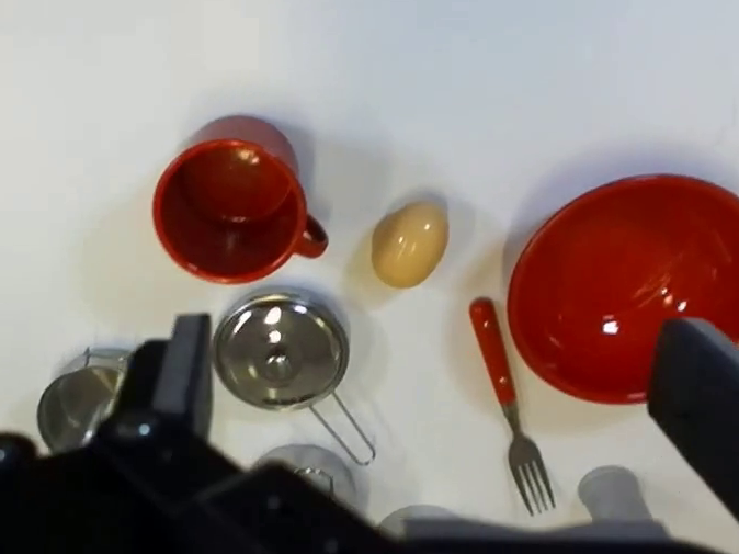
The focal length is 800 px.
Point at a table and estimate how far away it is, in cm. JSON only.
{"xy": [68, 80], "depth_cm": 53.6}
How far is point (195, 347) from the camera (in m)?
0.142
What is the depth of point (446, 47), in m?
0.510
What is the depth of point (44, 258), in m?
0.591
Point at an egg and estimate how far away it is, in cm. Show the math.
Position in the image: (411, 246)
Edge pixels: (410, 203), (410, 287)
Size in pixels = 287 - 203 = 84 px
Physical size: about 5.7 cm
Distance from the camera = focal length * physical size / size in pixels = 800 * 5.7 / 84 = 54.3 cm
